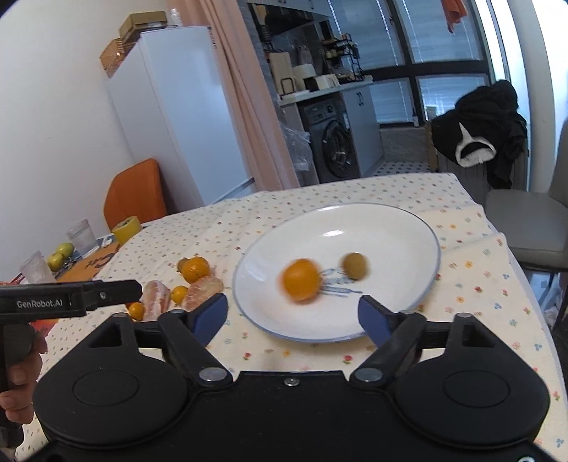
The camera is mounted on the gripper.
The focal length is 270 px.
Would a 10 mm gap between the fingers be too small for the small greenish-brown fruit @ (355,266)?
Yes
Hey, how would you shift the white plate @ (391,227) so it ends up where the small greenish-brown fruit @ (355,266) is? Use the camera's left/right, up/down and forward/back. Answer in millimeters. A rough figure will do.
Left 50 mm; down 39 mm; back 30 mm
